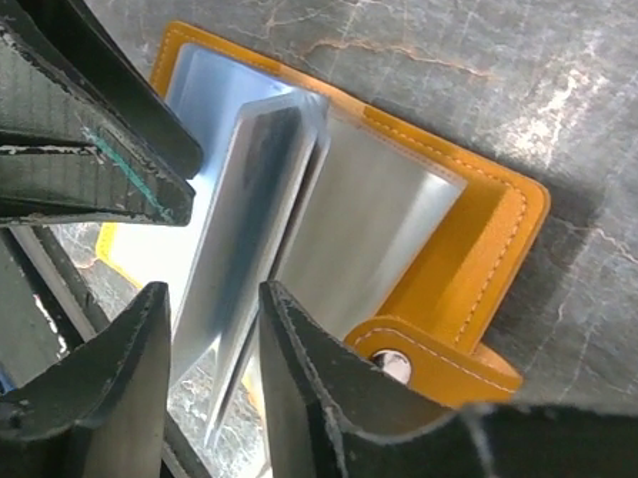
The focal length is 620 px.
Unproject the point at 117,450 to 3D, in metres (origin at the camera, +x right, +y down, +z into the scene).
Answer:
(-0.023, 0.024, 0.069)

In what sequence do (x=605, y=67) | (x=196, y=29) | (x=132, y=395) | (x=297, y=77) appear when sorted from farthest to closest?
(x=196, y=29) → (x=297, y=77) → (x=605, y=67) → (x=132, y=395)

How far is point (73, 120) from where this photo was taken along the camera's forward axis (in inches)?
6.43

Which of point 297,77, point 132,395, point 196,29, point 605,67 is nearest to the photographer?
point 132,395

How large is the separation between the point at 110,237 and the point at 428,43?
15.6cm

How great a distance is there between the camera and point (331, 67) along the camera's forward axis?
195 mm

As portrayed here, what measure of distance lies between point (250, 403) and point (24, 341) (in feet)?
0.53

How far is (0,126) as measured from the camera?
161 mm

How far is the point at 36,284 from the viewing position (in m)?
0.31

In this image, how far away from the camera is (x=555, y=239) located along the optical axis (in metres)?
0.16

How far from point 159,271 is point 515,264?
133 mm

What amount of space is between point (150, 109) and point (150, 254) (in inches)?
2.41

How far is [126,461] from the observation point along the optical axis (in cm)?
7.5

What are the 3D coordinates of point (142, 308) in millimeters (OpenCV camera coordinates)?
(-34, 14, 116)

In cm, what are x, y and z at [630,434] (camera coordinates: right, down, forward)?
(1.6, 1.0, 3.6)

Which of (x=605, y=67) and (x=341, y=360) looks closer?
(x=341, y=360)

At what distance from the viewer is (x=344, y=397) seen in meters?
0.08

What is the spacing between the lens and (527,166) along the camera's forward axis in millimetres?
164

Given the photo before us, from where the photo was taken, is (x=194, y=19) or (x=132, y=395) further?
(x=194, y=19)

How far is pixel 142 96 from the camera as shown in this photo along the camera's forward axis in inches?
8.04

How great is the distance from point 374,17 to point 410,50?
0.053 ft

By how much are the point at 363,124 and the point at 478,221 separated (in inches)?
1.79

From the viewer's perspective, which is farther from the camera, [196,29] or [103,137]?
[196,29]
